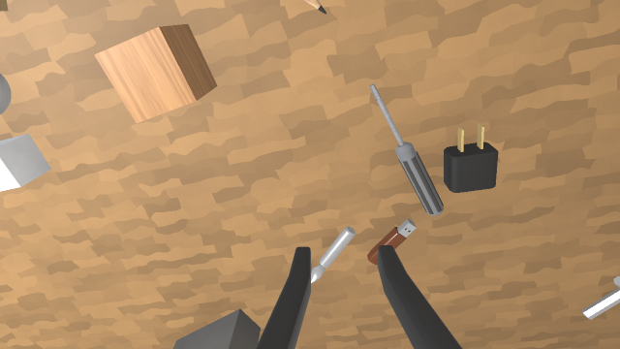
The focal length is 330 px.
**Question:** Tell me the end-effector-frame translation to the hex key @ (604, 302). Report lengths in cm.
**Answer:** 24.1 right, 13.6 down, 10.3 forward

**Question:** offset fingertips→the cube @ (158, 71), gripper frame, all three axes
Report lengths in cm.
**Answer:** 9.7 left, 6.2 up, 7.7 forward

**Question:** Compared with the jaws, is the plug @ (392, 238) on the left or the right?
**Answer:** right

**Question:** If the jaws kept going straight ahead, would they pass within 4.4 centimetres of the drill bit @ (332, 252)? Return a boolean.
**Answer:** False

**Question:** Work out where to send the fingers, relative to themselves, to reach point (474, 304). Report lengths in cm.
**Answer:** 13.5 right, 15.0 down, 11.2 forward

